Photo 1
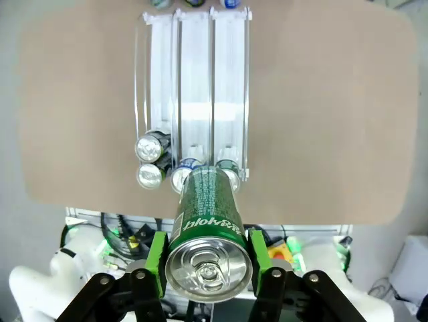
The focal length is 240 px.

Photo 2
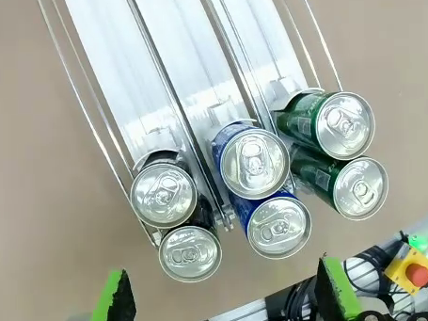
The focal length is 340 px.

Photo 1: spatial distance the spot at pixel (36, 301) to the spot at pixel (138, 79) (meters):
0.633
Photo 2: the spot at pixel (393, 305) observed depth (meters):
0.560
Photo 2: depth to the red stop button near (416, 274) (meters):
0.494
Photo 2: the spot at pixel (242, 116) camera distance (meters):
0.371
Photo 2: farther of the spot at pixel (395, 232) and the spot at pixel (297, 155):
spot at pixel (395, 232)
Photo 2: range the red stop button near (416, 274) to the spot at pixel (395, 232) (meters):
0.151
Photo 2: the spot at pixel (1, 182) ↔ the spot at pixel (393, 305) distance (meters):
0.696
